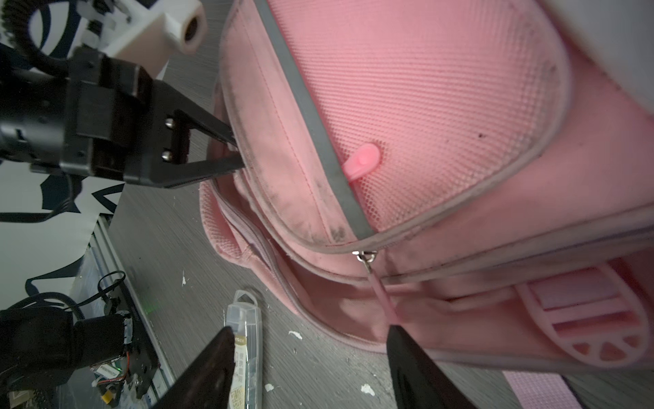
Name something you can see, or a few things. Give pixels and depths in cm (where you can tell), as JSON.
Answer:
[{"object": "clear plastic case", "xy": [244, 340]}, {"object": "zip slider", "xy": [366, 257], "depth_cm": 13.0}]

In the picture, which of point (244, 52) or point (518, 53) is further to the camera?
point (244, 52)

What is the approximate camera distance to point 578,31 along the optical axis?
0.078m

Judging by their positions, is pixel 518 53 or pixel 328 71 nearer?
pixel 518 53

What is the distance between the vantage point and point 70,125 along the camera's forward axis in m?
0.129

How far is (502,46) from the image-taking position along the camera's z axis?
3.47 inches

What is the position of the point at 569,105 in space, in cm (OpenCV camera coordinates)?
(8.8, -3.2, 7.9)

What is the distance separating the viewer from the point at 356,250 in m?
0.122

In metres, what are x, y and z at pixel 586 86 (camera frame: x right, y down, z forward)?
(0.094, -0.038, 0.079)

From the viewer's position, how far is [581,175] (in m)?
0.080

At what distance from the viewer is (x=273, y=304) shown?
0.803 ft

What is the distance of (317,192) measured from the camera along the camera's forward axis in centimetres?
13.8

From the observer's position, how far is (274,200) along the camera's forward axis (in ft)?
0.509

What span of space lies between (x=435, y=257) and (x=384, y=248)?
0.024 m

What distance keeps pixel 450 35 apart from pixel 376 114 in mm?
41

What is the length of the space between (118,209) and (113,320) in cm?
25.2

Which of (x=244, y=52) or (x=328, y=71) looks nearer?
(x=328, y=71)

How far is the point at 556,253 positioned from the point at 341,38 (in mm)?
142
